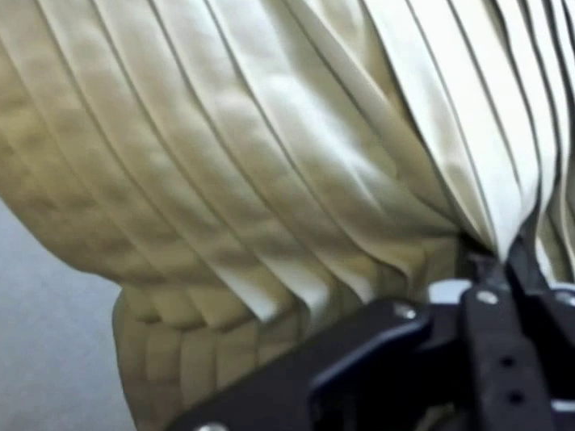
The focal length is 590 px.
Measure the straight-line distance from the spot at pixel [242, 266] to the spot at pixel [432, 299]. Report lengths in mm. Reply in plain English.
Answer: The 3D distance between the spot at pixel [242, 266] and the spot at pixel [432, 299] comes to 55 mm.
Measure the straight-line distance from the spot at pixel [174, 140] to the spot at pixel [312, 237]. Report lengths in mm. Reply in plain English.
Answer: The 3D distance between the spot at pixel [174, 140] and the spot at pixel [312, 237] comes to 43 mm.
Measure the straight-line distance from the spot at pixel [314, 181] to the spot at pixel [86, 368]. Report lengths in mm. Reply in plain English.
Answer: The 3D distance between the spot at pixel [314, 181] and the spot at pixel [86, 368] comes to 431 mm.
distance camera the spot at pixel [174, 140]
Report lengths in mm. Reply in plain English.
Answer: Relative to the camera, the spot at pixel [174, 140] sits at a depth of 152 mm.
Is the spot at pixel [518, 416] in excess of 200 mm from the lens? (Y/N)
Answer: N
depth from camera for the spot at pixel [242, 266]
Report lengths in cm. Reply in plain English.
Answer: Relative to the camera, the spot at pixel [242, 266] sits at a depth of 16.6 cm.
